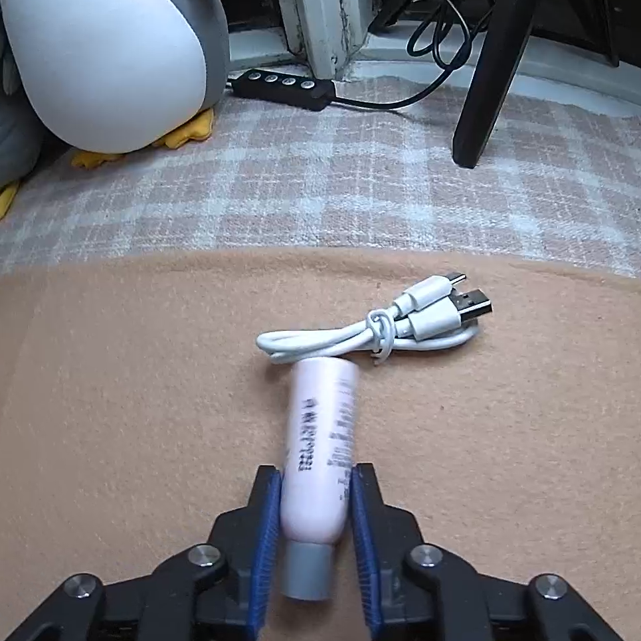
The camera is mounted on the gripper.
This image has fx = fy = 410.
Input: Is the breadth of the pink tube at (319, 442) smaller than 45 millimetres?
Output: yes
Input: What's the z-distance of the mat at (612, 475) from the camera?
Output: approx. 114 millimetres
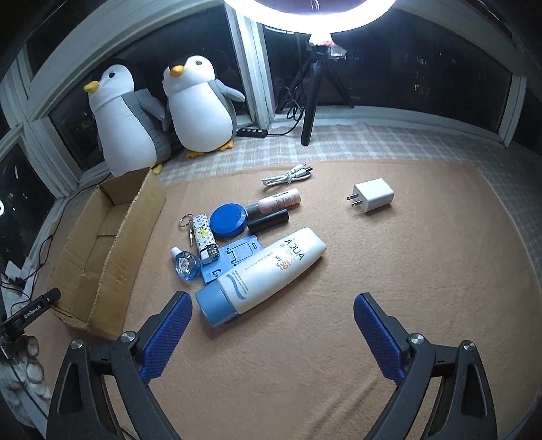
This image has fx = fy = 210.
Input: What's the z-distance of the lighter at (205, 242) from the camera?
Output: approx. 242 millimetres
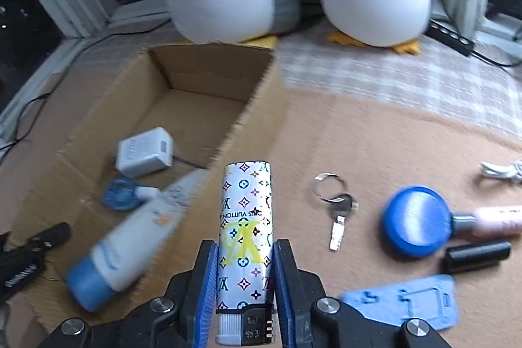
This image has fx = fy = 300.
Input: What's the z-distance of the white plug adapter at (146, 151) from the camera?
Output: approx. 255 millimetres
